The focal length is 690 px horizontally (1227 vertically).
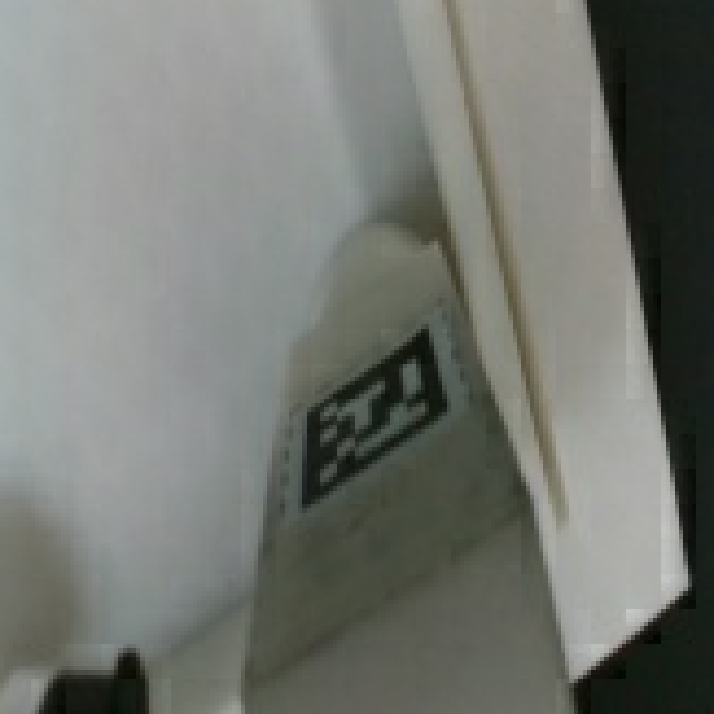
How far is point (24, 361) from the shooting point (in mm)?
151

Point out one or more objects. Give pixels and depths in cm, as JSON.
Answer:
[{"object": "leg", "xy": [383, 422], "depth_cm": 8.9}]

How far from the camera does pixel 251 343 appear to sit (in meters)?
0.152

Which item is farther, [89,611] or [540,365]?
[89,611]

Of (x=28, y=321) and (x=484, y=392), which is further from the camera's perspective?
(x=28, y=321)

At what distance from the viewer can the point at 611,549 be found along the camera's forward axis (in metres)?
0.136

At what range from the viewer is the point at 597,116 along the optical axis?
0.394 feet

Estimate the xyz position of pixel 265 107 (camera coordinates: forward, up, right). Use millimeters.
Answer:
(143, 29, -19)

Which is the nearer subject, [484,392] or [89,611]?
[484,392]

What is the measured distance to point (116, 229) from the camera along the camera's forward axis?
0.481 ft

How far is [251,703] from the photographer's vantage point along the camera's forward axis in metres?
0.066

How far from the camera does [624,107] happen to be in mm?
148

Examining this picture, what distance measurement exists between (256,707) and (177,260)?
0.302 feet

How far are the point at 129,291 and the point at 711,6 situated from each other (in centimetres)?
12.8

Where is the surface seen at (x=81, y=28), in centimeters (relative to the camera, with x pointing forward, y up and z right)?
(14.0, 3.6, -5.4)

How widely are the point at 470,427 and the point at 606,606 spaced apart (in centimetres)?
7.4

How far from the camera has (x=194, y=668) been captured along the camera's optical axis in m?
0.155

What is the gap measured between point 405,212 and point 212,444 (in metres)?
0.052
